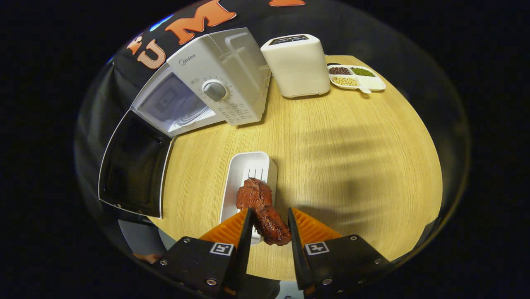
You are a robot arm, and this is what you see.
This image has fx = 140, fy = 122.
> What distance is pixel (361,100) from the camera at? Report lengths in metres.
0.229 m.
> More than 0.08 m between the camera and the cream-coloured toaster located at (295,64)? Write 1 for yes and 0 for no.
1
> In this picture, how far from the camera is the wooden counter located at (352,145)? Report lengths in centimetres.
21.0 cm.
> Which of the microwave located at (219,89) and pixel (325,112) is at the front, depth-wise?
The microwave located at (219,89).
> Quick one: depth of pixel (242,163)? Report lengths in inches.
9.3 in.
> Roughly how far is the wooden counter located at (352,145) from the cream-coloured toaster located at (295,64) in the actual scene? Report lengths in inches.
7.9 in.
